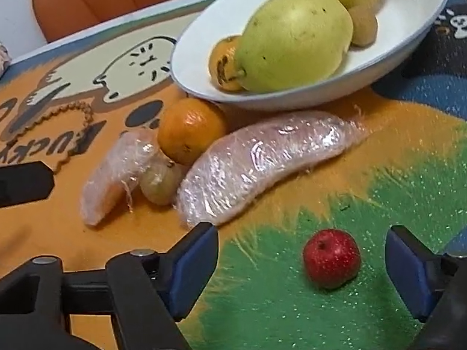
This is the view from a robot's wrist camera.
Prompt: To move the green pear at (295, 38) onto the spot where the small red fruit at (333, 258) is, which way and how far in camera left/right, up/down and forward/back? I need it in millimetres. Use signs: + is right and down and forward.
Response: [+16, +103, -74]

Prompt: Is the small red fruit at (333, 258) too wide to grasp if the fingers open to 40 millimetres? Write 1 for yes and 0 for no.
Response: 0

